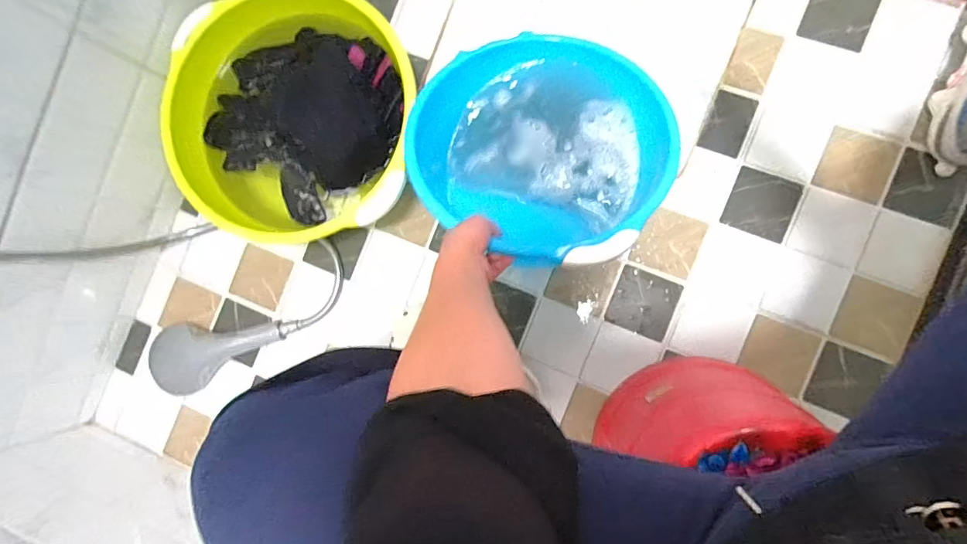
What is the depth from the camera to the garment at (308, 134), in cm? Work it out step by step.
Edge pixels: (395, 66), (288, 213)
Physical size across the line of sight ~ 25.8 cm
Apparent size = sqrt((395 - 288)**2 + (213 - 66)**2) = 182 px
Focal length ~ 460 px
Distance = focal length * physical size / apparent size = 460 * 25.8 / 182 = 65.2 cm
